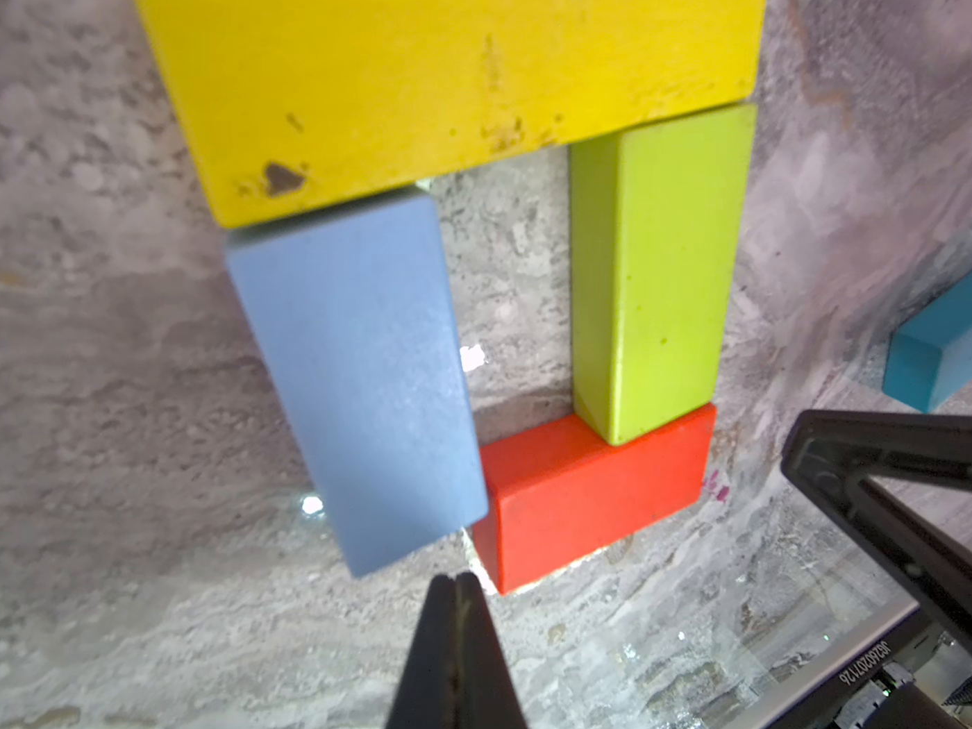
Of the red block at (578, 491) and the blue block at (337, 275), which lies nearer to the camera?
blue block
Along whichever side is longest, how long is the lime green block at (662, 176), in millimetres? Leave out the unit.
60
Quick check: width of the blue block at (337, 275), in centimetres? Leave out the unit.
2.8
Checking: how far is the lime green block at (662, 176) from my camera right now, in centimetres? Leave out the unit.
7.9
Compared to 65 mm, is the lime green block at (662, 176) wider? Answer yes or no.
No
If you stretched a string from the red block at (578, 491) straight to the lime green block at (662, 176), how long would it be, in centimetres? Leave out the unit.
6.2
